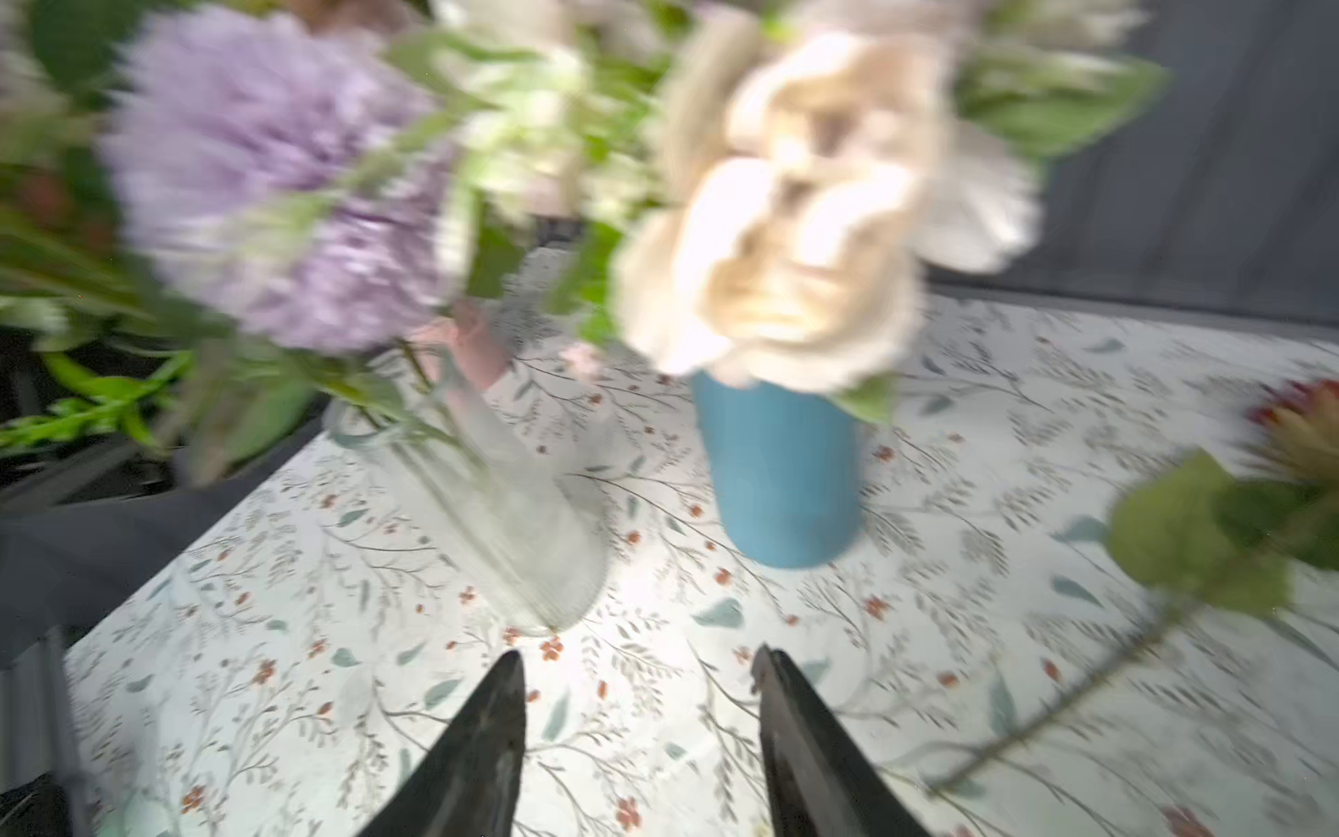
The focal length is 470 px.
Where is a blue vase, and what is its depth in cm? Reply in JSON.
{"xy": [783, 443], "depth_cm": 23.6}
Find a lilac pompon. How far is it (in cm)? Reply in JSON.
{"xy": [253, 111], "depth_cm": 8.1}
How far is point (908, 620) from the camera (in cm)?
28.2
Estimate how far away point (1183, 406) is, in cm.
32.0
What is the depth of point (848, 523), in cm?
30.0
